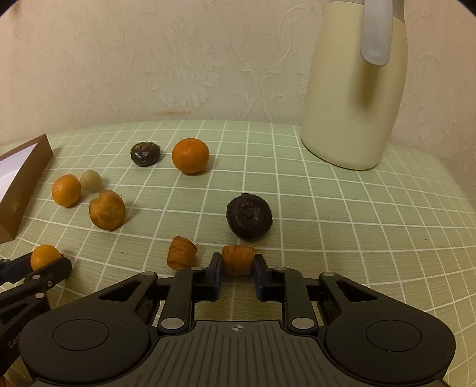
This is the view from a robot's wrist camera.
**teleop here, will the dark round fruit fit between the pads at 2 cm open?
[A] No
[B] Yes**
A

